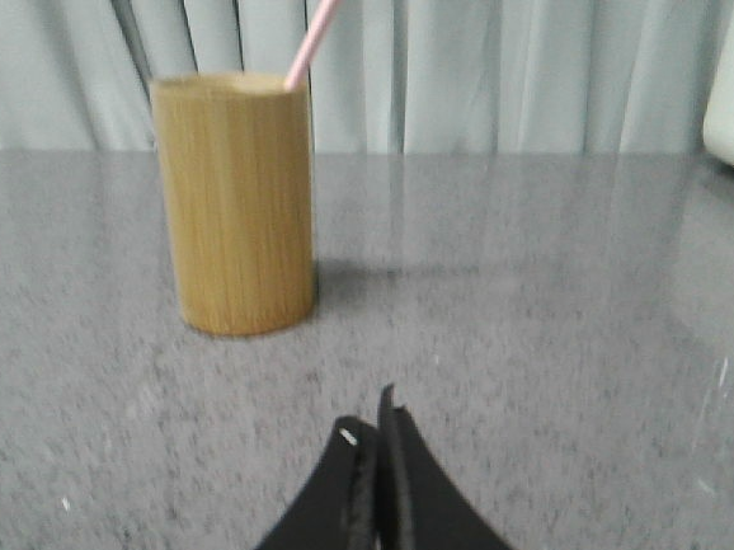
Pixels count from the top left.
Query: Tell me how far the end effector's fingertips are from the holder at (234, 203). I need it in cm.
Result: 22.6
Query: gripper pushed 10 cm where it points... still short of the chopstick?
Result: Yes
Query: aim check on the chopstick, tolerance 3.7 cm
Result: No
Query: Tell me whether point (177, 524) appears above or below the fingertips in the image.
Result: Below
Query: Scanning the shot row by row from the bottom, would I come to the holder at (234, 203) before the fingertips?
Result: No
